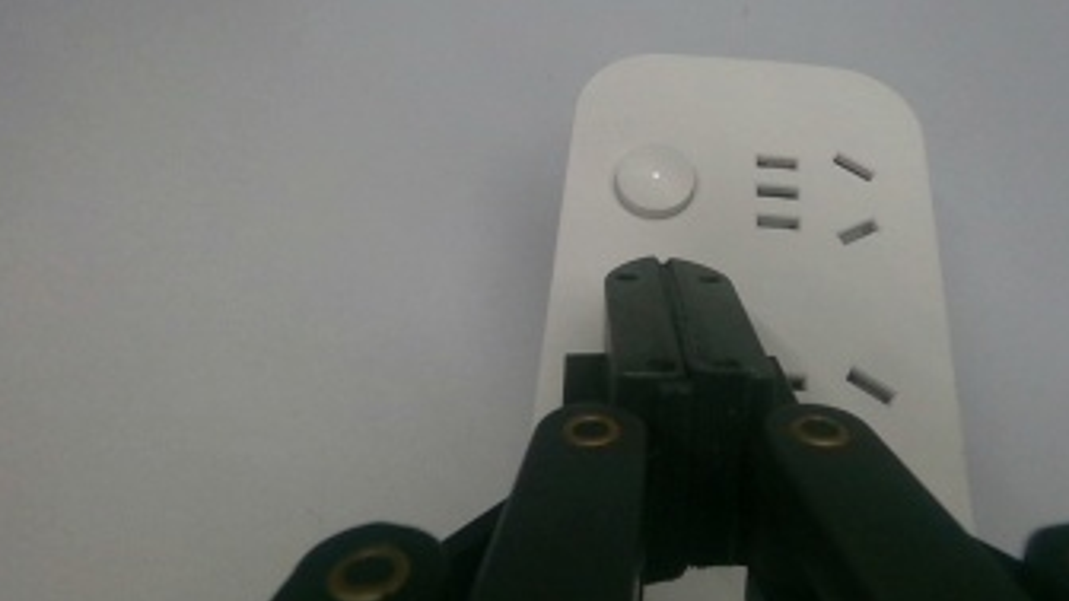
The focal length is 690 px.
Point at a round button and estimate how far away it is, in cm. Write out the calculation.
Pixel: (653, 173)
Endpoints: (615, 182), (695, 182)
Apparent size = 695 - 615 = 80 px
True size ~ 1.5 cm
Distance from the camera = focal length * true size / apparent size = 690 * 1.5 / 80 = 12.9 cm
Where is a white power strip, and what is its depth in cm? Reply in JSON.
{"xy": [746, 166], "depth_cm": 13.8}
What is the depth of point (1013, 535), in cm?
13.6
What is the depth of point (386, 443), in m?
0.144
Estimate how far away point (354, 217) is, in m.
0.167
